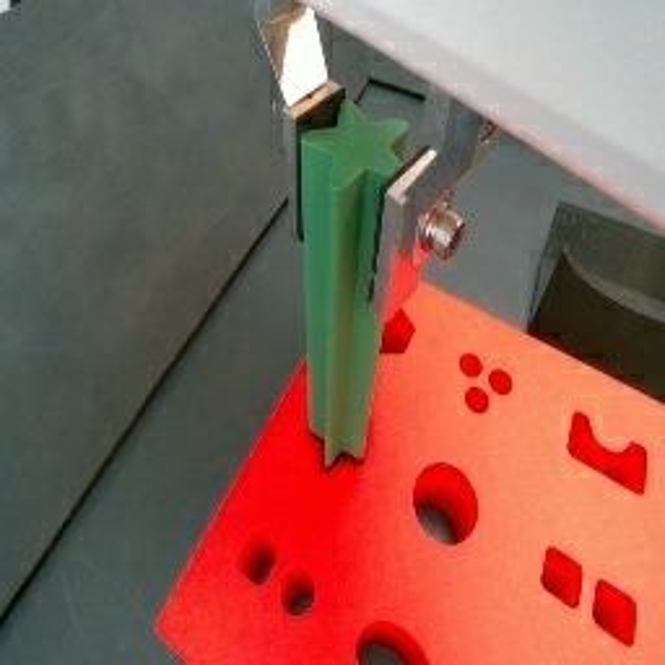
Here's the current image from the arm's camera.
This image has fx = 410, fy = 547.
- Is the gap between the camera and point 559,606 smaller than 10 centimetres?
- No.
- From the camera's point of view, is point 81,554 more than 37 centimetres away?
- No.
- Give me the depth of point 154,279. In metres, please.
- 0.316 metres.
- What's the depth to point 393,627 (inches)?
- 7.8 inches.
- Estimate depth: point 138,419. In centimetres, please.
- 30.8 centimetres.
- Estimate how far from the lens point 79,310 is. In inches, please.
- 11.0 inches.
